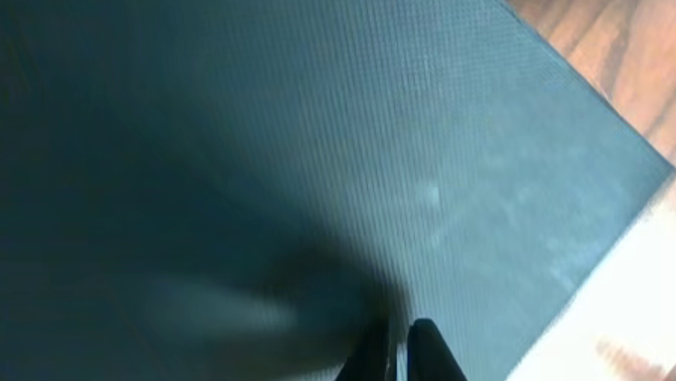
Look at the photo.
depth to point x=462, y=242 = 95 mm
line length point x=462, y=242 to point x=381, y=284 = 18 mm
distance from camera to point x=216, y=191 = 81 mm
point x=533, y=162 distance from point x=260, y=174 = 52 mm
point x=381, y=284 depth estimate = 93 mm
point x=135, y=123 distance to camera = 77 mm
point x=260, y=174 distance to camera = 82 mm
